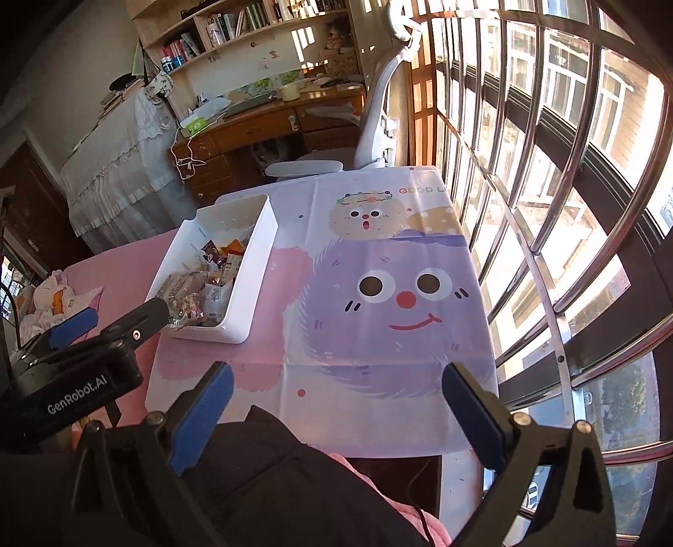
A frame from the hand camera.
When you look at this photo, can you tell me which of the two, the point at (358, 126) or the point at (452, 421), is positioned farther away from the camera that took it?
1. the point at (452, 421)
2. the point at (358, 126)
2
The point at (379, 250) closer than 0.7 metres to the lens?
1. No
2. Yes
2
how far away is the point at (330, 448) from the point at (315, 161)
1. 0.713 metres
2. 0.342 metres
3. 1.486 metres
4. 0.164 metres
1
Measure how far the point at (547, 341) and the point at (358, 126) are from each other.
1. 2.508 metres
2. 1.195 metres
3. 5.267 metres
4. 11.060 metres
2
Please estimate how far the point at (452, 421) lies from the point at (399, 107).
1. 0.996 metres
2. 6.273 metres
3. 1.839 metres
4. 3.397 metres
1
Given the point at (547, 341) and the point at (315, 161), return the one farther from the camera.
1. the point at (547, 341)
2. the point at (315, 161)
2
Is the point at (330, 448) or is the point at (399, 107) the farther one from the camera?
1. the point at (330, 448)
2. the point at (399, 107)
2
